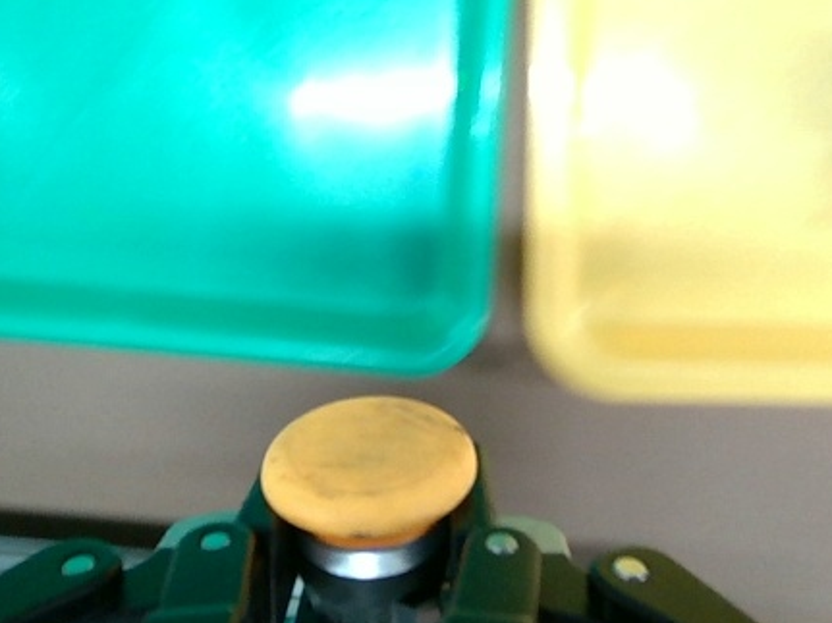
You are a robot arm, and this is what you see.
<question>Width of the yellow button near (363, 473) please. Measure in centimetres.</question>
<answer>3.7</answer>
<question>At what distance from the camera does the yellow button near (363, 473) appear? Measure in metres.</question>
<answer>0.125</answer>
